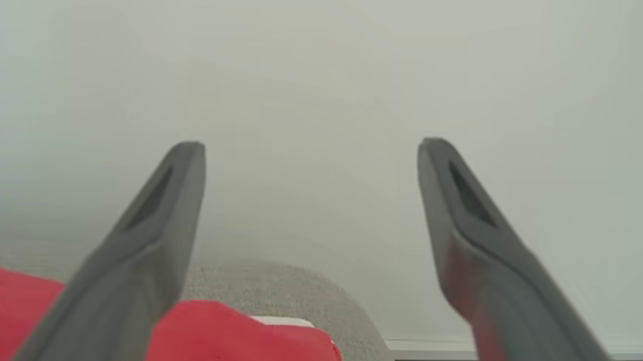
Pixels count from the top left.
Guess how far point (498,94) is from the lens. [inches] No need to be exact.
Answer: 19 inches.
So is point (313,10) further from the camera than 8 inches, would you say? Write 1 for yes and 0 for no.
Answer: 1
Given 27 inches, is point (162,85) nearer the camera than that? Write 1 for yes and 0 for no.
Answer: 1
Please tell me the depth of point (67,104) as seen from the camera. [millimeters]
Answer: 408 millimeters.
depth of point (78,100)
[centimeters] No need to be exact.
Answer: 41 centimeters.
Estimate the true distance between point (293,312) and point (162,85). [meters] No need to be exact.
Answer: 0.20 meters.
